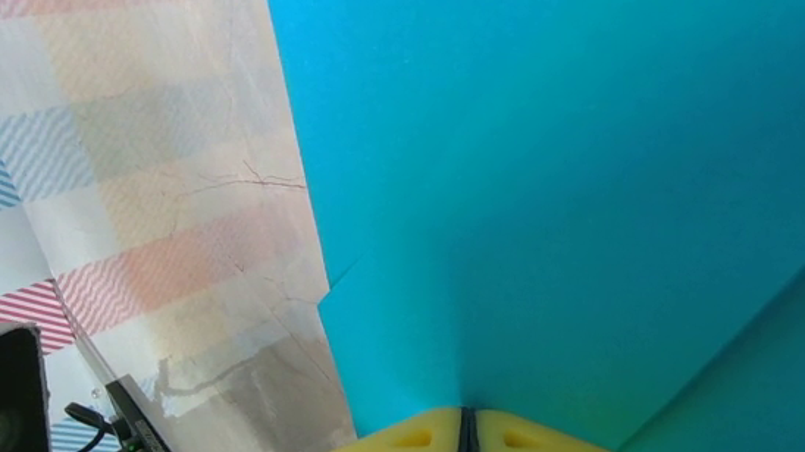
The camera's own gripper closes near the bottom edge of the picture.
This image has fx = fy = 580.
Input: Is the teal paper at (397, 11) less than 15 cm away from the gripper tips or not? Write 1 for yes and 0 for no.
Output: 1
